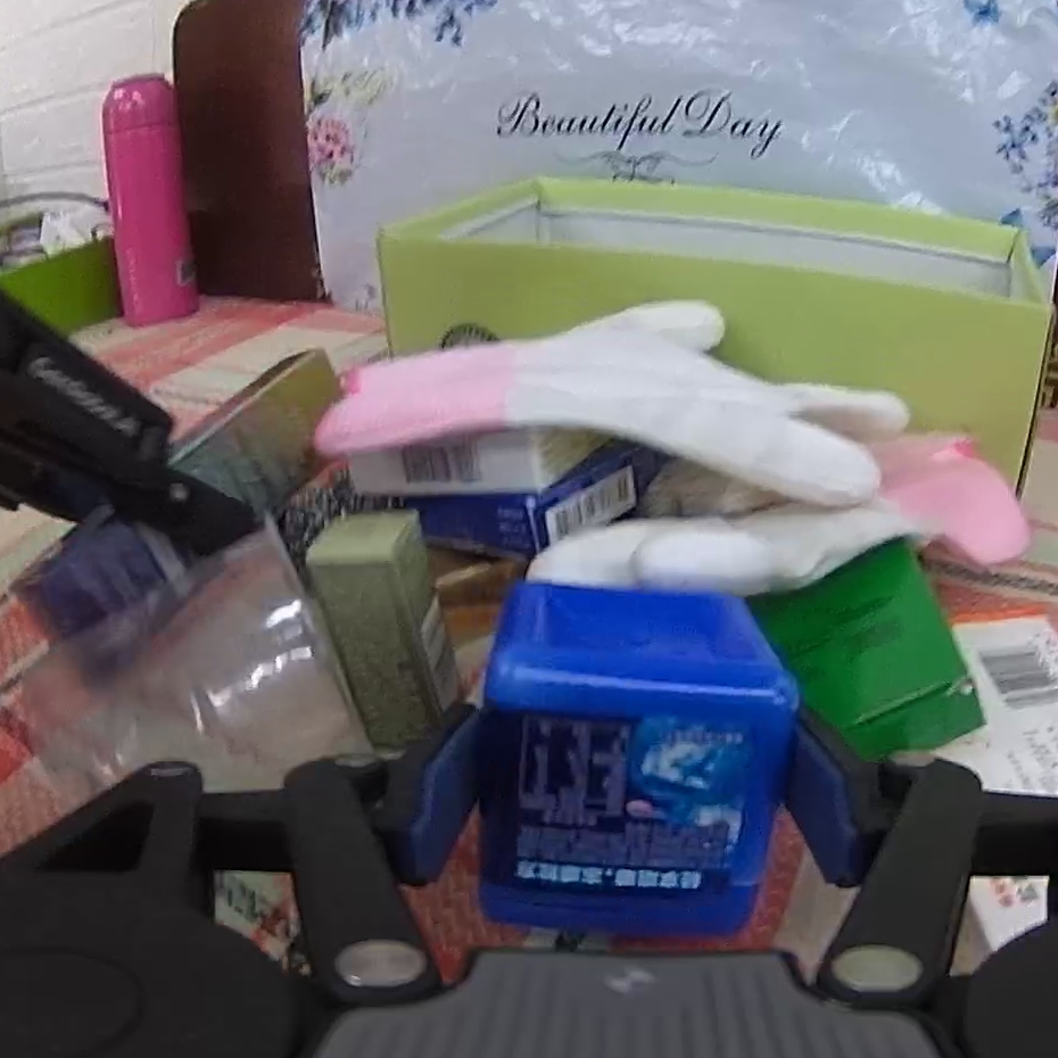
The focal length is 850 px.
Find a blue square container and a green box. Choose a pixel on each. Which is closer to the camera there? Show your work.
Blue square container: at (639, 715), depth ≈ 11.2 cm
Green box: at (931, 310), depth ≈ 27.3 cm
Depths: 11.2 < 27.3
Answer: blue square container
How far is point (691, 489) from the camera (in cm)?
24.3
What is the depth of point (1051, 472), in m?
0.342
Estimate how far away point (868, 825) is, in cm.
8.9
